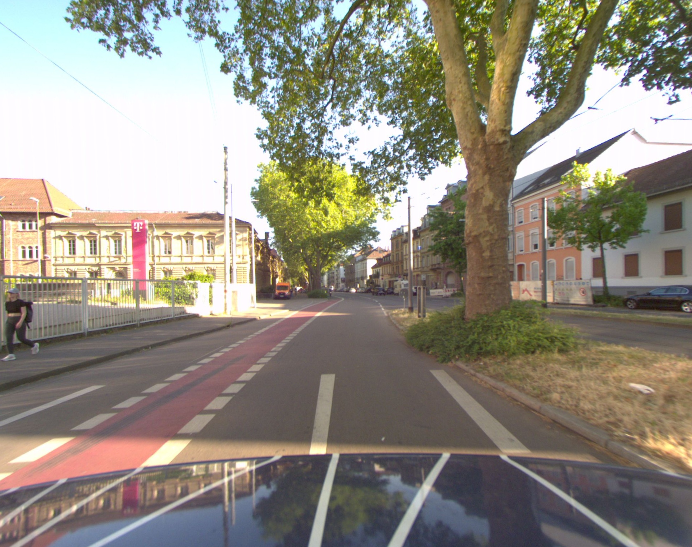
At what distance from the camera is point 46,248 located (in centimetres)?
4002

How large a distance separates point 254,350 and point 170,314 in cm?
909

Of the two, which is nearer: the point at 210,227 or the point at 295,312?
the point at 295,312

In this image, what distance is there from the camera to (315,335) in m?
11.6

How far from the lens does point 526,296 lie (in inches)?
1161

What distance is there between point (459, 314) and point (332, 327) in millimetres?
7063

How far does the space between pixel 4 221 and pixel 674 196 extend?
6719 cm

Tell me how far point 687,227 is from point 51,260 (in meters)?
62.5

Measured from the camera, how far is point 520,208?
39597 millimetres

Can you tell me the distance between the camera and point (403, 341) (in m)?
9.64

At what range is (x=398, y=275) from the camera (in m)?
72.3

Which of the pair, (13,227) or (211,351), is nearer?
(211,351)

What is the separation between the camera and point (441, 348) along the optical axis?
6.83m

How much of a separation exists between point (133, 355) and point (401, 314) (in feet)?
39.9

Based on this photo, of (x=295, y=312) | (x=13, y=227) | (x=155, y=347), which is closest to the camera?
(x=155, y=347)

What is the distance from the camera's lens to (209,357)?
27.6ft

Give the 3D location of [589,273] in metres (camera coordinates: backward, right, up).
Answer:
(-30.34, 21.95, -0.10)

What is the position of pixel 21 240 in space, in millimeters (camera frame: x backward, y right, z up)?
(-39649, -40577, 4023)

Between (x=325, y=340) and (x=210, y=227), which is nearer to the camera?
(x=325, y=340)

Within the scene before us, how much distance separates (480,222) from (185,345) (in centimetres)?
956

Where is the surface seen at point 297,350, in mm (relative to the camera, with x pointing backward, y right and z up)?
(-8885, -1372, -2138)

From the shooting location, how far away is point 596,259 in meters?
29.8

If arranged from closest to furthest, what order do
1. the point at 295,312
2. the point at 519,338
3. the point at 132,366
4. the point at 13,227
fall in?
the point at 519,338 → the point at 132,366 → the point at 295,312 → the point at 13,227
